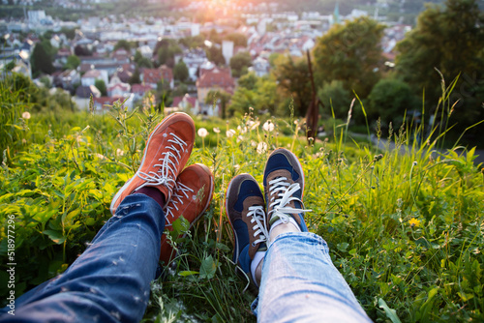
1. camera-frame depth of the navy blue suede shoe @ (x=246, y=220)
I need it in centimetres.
~77.7 cm
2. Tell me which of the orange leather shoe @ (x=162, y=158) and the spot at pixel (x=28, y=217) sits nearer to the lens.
the spot at pixel (x=28, y=217)
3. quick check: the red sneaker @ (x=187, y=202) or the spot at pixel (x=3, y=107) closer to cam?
the red sneaker @ (x=187, y=202)
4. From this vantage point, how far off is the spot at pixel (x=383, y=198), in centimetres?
~84.0 cm
